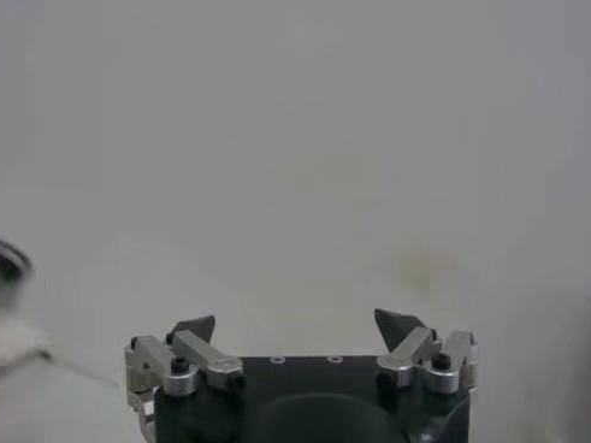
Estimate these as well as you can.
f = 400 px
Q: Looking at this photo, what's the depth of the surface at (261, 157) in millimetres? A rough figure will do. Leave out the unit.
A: 633
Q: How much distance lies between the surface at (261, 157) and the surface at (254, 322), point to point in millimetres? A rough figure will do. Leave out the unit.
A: 259
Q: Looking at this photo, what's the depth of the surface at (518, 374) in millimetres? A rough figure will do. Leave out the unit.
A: 588
